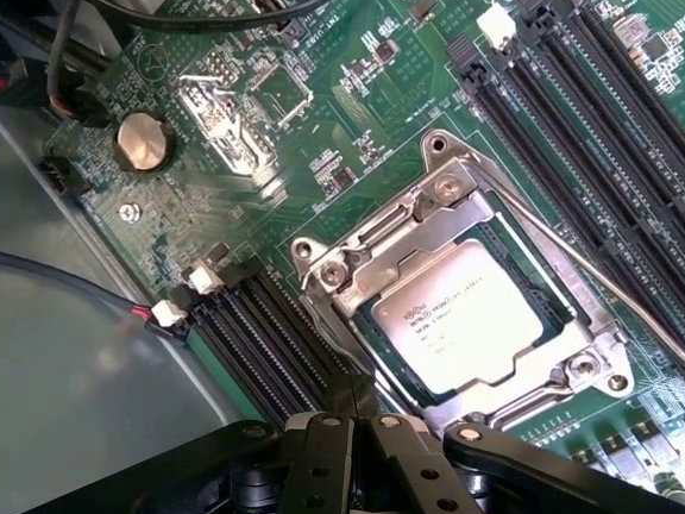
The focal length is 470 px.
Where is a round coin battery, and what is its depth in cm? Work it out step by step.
Location: (144, 139)
Endpoints: (123, 119), (167, 164)
Size in pixels = sqrt((167 - 123)**2 + (164 - 119)**2) = 63 px
Physical size ~ 2.3 cm
Distance from the camera = focal length * physical size / size in pixels = 470 * 2.3 / 63 = 17.2 cm
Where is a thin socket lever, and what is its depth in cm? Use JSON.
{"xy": [599, 280], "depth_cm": 14.1}
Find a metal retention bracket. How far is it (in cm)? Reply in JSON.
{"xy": [391, 238], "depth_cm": 15.2}
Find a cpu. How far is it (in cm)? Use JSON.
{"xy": [457, 318], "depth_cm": 15.0}
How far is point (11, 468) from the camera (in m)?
0.113
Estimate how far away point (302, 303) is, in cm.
17.1
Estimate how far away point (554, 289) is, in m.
0.144
